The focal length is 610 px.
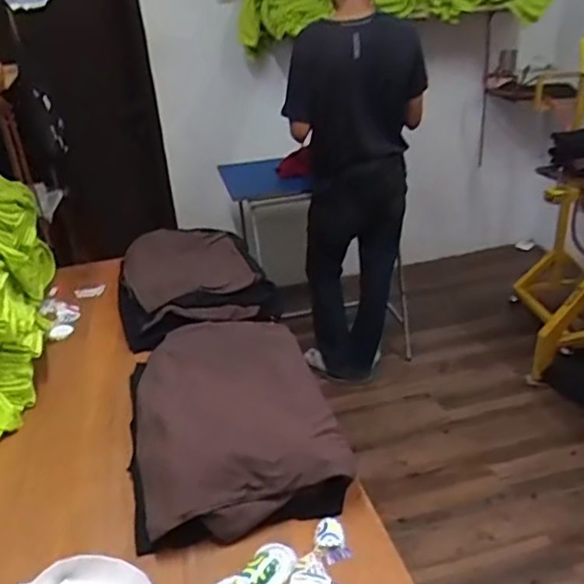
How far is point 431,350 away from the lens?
111.90 inches

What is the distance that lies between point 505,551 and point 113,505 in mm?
1345

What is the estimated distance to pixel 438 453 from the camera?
2.230 metres

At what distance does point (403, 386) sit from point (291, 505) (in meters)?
1.757

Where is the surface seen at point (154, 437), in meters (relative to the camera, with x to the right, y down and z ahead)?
(-0.232, 0.247, 1.031)

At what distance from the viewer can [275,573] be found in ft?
2.837

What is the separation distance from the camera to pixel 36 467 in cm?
105.7

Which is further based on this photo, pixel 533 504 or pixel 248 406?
pixel 533 504

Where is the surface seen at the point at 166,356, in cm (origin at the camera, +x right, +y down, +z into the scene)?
(-26.4, 13.5, 128.1)

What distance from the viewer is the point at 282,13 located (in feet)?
8.086

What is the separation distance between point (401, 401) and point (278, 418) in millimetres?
1573

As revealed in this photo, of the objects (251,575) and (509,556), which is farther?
(509,556)

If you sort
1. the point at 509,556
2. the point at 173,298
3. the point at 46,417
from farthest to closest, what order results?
the point at 509,556
the point at 173,298
the point at 46,417

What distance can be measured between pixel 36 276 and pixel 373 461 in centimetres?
128.3

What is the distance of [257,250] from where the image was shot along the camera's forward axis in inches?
105.77

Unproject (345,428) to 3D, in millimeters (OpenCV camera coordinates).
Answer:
(201, 509, 2278)

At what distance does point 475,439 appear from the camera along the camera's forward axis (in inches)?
90.86

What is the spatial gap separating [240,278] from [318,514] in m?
0.733

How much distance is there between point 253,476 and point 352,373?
5.761ft

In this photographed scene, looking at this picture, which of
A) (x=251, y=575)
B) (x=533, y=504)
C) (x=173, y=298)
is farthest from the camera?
(x=533, y=504)

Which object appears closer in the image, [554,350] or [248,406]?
[248,406]

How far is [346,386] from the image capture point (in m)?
2.610

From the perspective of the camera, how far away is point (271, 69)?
2.705m
